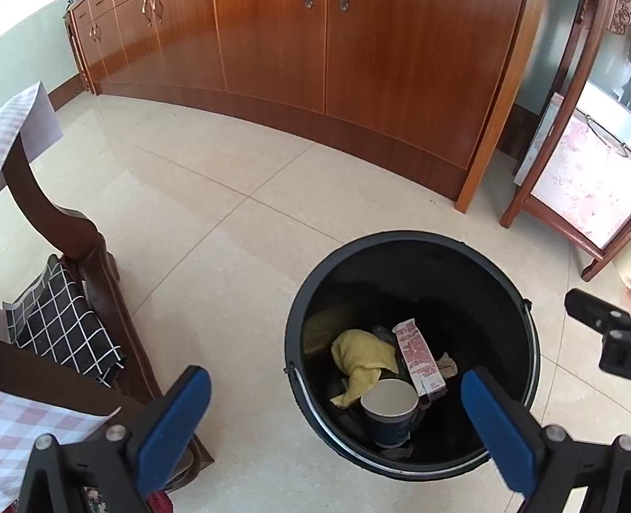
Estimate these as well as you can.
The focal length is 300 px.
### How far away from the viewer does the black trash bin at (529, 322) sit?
238 mm

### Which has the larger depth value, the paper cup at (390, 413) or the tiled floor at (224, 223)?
the tiled floor

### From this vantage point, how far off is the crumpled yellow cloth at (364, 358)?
372 mm

